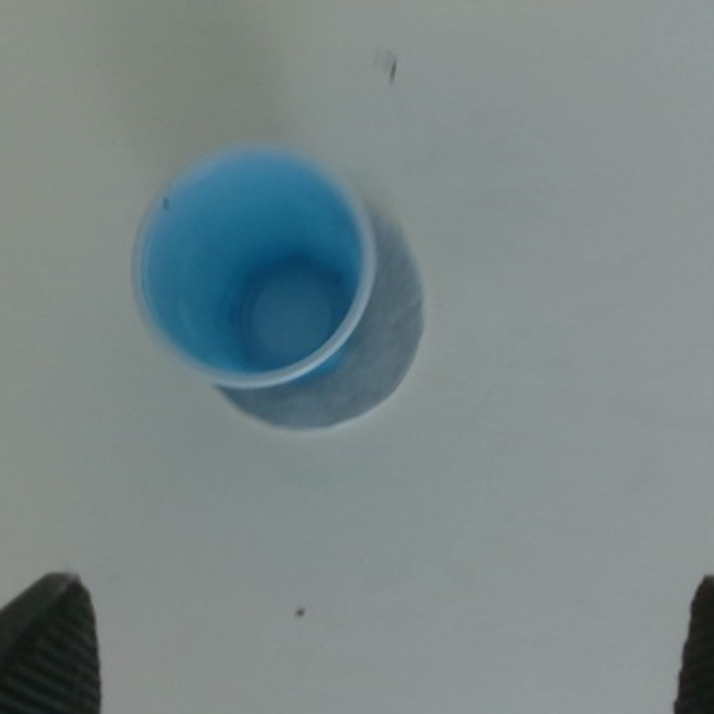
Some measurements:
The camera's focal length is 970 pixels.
1. The cup, relative to the gripper: left side or right side?
In the photo, the cup is found to the left of the gripper.
2. distance camera the cup
Seen from the camera, the cup lies at a depth of 36.2cm.
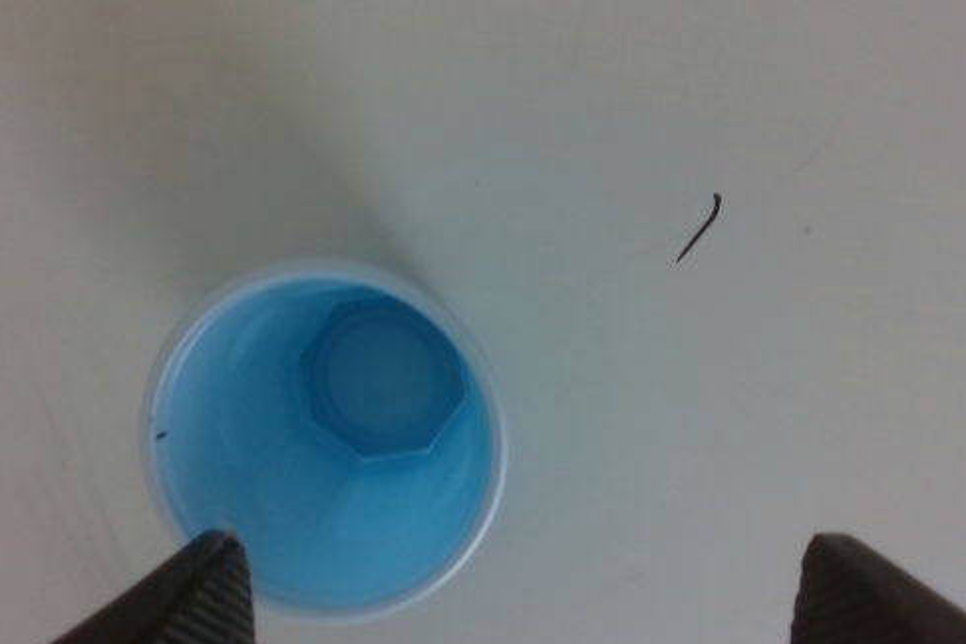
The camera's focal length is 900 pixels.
3. The cup, relative to the gripper: left side or right side?
In the photo, the cup is found to the left of the gripper.
4. distance camera the cup
Seen from the camera, the cup lies at a depth of 24.1cm.
